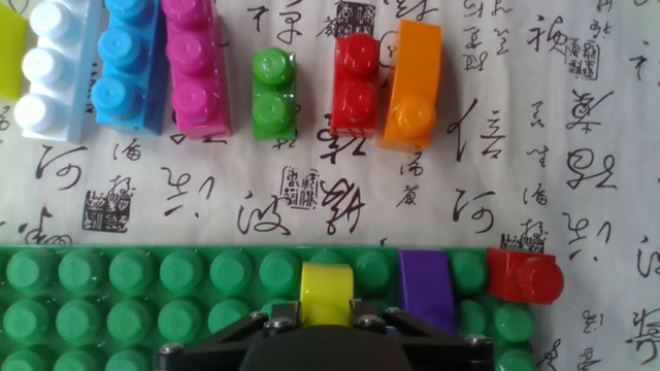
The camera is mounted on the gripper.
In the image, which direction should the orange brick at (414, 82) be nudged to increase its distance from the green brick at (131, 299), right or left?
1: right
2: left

1: right

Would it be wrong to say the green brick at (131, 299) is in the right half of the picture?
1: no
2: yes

2: yes

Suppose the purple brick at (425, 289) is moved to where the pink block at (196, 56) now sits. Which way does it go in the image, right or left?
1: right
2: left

2: left

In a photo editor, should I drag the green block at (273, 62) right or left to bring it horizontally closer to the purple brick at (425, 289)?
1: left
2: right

2: right

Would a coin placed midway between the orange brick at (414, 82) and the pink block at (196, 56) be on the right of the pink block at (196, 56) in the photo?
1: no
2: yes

2: yes

